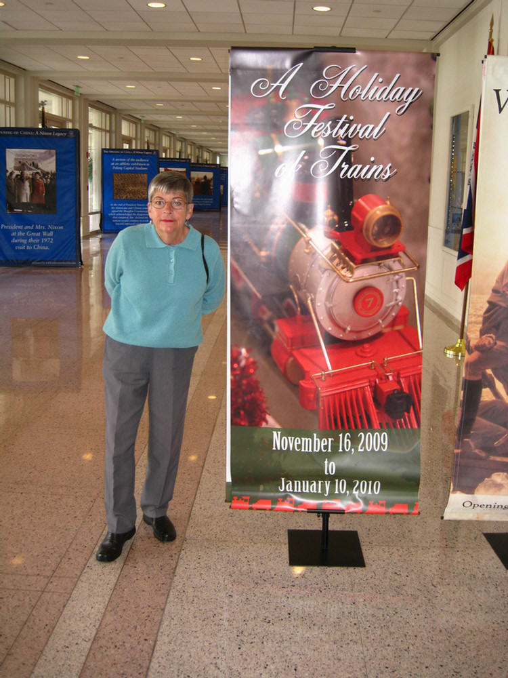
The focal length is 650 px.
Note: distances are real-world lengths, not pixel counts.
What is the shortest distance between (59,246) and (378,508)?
10.1m

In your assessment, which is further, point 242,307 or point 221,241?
point 221,241

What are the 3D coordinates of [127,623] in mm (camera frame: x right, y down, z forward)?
(-447, 1001, 2299)

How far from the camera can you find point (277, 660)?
6.98 feet

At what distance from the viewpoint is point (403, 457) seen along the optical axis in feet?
8.30

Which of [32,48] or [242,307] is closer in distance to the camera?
[242,307]

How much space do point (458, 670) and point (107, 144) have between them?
21.5 meters

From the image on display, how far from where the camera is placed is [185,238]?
8.48 ft

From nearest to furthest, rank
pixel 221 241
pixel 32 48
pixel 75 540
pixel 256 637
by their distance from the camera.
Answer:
1. pixel 256 637
2. pixel 75 540
3. pixel 32 48
4. pixel 221 241

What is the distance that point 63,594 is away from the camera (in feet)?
8.07

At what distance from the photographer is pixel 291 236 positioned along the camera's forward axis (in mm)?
2367

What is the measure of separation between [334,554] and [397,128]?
173 centimetres

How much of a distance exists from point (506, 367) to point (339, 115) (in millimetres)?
1171

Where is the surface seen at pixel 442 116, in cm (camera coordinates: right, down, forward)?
(262, -308, 906)

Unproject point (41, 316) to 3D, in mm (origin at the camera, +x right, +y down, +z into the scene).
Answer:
(-2440, -253, 7500)

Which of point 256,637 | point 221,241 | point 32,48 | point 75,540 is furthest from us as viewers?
point 221,241

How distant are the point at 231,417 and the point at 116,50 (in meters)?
10.9

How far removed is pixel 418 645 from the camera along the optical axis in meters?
2.21

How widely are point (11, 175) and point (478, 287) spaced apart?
10300 mm

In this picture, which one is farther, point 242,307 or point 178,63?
point 178,63

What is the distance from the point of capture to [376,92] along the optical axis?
2.26 meters

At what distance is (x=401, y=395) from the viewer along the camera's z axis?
8.07 feet

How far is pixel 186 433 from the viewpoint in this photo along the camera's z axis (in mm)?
4176
